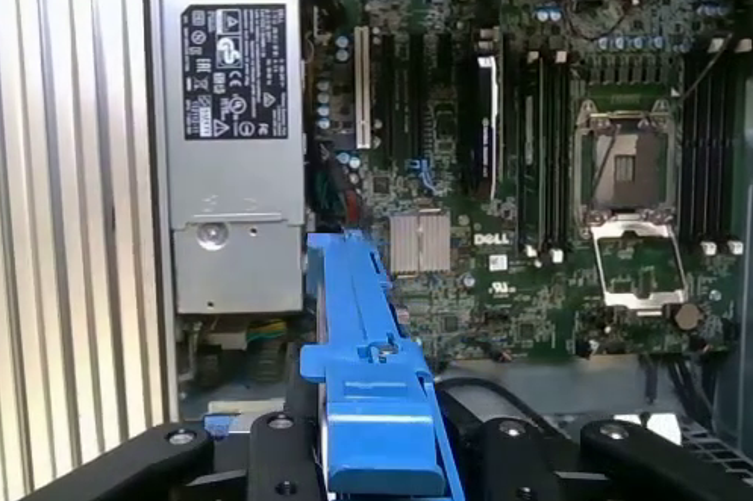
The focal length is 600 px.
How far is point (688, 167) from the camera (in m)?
0.45
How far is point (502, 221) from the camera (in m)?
0.45
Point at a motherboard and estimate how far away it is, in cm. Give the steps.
Pixel: (528, 132)
Edges: (315, 162), (739, 146)
Apparent size = sqrt((739 - 315)^2 + (162 - 146)^2) = 424 px
Physical size ≈ 32.2 cm
Distance = focal length * physical size / apparent size = 600 * 32.2 / 424 = 45.6 cm
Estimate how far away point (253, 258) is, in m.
0.30
